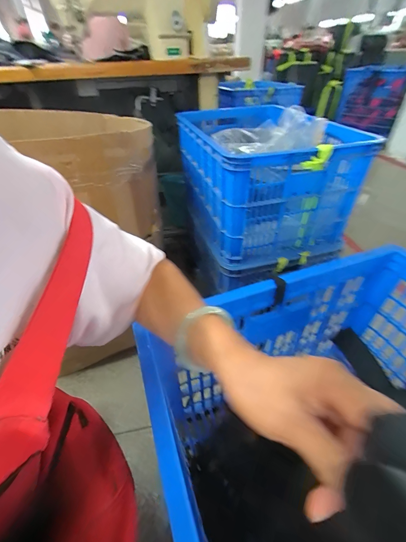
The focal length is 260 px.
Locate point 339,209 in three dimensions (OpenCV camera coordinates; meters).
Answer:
(0.384, -0.173, 0.722)

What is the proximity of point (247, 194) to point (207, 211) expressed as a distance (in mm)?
204

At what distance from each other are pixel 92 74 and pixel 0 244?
3.786 feet

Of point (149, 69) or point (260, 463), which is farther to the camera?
point (149, 69)

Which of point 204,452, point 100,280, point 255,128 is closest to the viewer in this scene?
point 100,280

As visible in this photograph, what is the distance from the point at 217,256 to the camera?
0.78 m

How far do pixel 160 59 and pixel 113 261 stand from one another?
3.433ft

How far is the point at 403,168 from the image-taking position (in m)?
2.14

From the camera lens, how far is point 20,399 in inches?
6.50

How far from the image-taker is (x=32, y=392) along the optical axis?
0.17 metres

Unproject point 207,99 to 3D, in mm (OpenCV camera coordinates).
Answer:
(20, -681, 1020)

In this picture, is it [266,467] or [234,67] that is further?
[234,67]

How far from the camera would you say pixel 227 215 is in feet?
2.21

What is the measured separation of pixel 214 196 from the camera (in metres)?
0.73

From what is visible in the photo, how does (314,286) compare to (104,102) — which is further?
(104,102)

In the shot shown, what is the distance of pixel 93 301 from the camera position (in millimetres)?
252

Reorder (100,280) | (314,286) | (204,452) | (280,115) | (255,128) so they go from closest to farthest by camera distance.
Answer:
(100,280)
(314,286)
(204,452)
(255,128)
(280,115)

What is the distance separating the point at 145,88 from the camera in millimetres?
1013

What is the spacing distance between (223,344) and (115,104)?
1144mm

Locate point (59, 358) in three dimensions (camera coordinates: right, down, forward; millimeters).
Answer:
(-105, 64, 187)

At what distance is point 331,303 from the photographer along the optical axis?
0.63 meters

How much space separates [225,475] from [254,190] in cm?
67.9

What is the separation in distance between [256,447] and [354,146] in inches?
29.58
